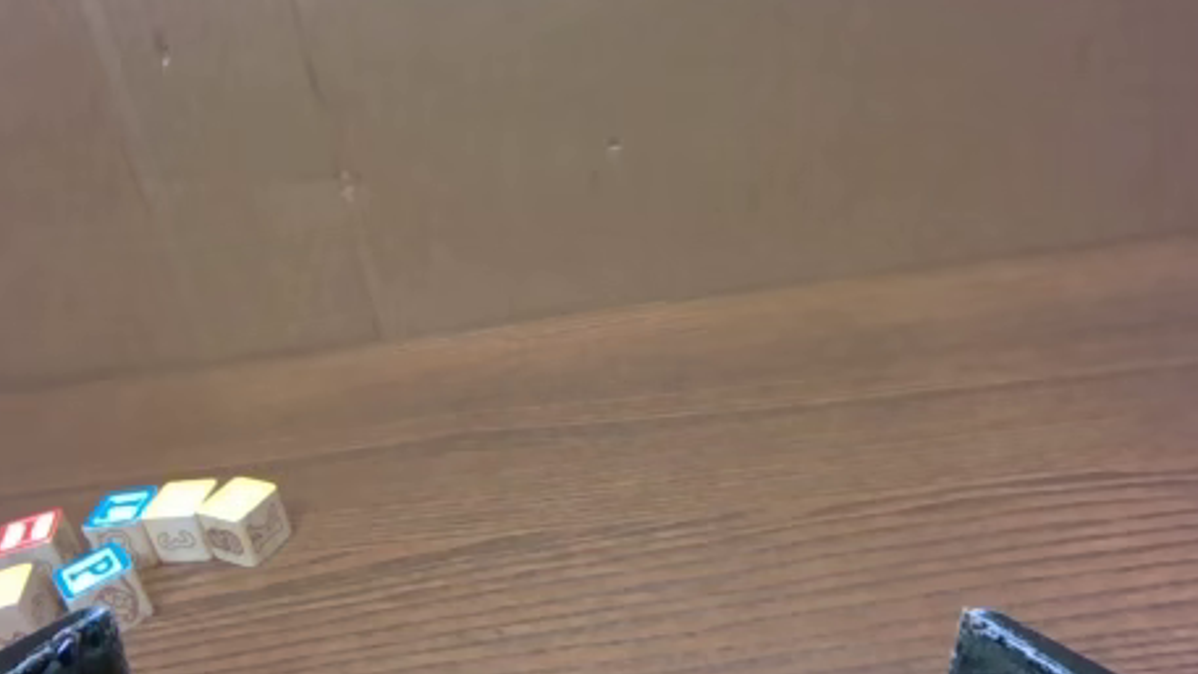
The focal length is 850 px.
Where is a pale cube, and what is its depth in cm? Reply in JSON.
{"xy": [169, 515], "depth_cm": 42.2}
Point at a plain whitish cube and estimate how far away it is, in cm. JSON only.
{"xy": [100, 575], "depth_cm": 38.6}
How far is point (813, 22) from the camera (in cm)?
53.4
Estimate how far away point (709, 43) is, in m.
0.542
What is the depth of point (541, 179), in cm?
58.8
